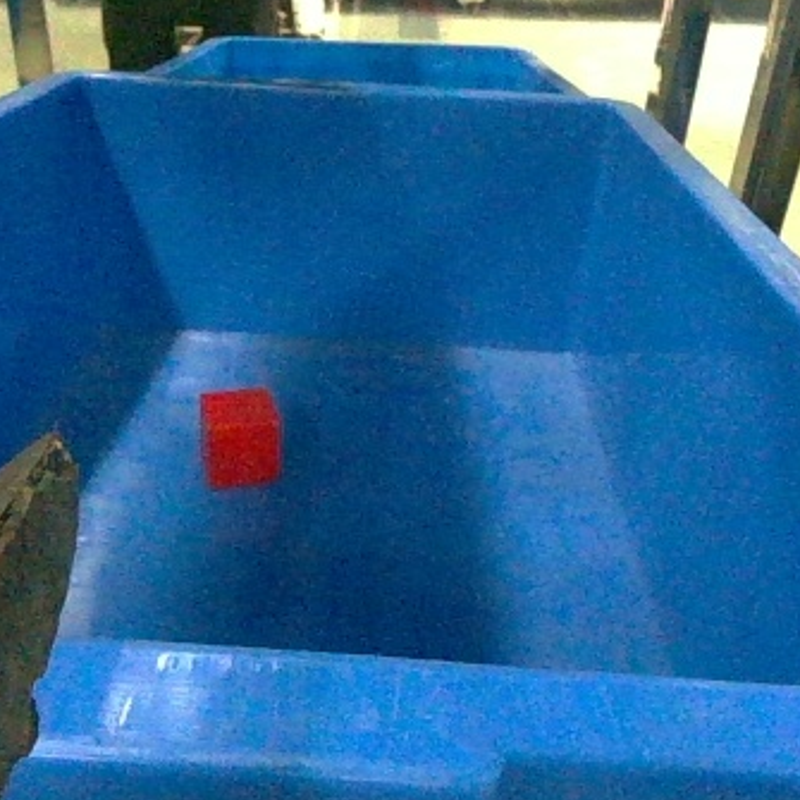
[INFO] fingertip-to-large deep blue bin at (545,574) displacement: 57 mm right; 270 mm down; 230 mm forward
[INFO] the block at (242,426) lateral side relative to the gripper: left
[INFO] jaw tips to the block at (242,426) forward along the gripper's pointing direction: 286 mm
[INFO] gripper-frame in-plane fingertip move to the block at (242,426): 86 mm left; 233 mm down
